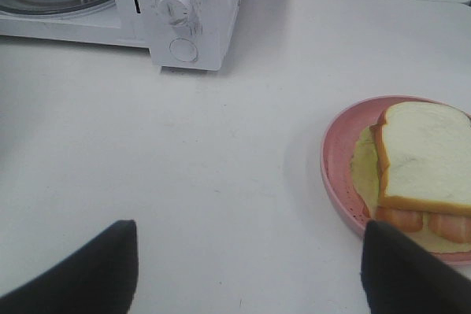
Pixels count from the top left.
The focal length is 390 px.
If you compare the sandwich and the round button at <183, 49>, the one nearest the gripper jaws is the sandwich.
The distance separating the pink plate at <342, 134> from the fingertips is 351 millimetres.
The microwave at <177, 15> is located 381 millimetres from the end effector's fingertips.
